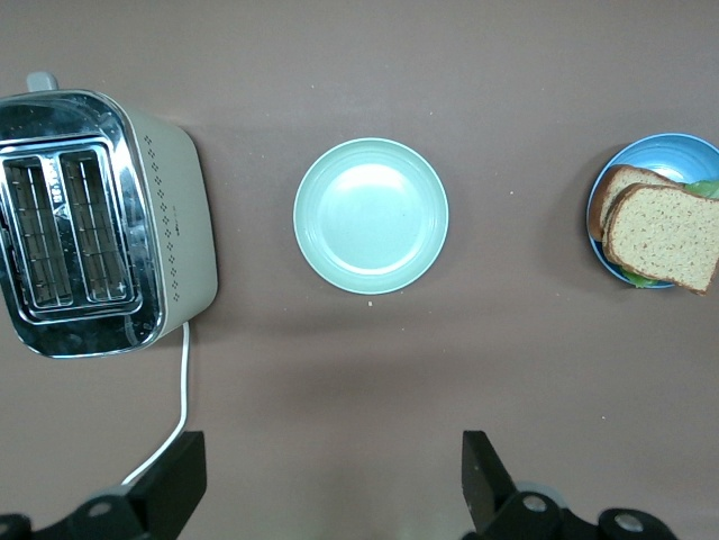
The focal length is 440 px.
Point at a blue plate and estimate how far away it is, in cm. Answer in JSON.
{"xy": [371, 203], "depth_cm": 57.1}
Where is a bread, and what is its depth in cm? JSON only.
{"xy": [663, 227], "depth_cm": 51.9}
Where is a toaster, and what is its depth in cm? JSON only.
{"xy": [108, 267], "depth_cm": 42.3}
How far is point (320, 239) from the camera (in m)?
0.577
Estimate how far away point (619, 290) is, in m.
0.599
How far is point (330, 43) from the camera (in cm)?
54.7
